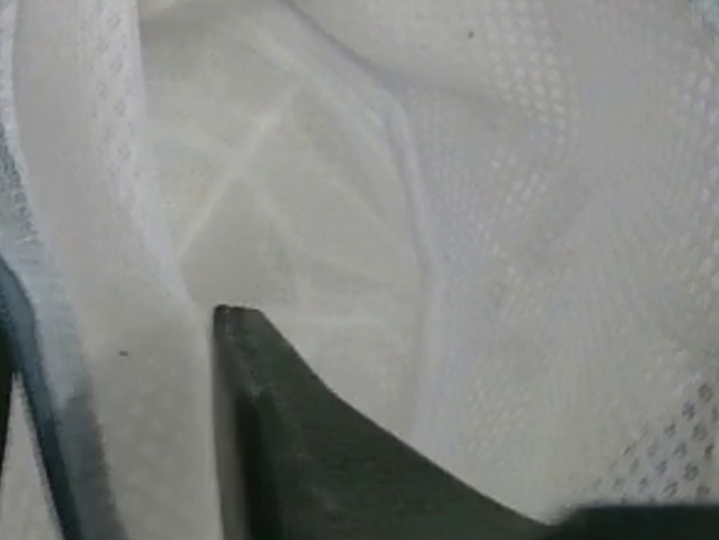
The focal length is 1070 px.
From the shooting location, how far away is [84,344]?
0.14 metres

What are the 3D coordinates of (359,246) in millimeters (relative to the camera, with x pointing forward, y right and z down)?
(286, -1, -6)

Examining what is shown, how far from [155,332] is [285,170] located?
0.448 feet

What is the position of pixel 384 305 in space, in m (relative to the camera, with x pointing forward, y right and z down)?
(0.291, 0.005, 0.009)

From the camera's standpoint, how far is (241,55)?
256 mm

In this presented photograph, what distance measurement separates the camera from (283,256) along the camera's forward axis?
0.895 ft

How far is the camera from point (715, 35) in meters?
0.19

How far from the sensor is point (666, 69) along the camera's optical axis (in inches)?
7.69

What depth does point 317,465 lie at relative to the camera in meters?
0.09

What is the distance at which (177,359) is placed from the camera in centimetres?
14.0

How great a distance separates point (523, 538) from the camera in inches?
3.01

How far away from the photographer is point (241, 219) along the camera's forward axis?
264mm

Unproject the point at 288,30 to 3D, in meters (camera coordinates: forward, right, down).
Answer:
(0.258, -0.018, -0.058)
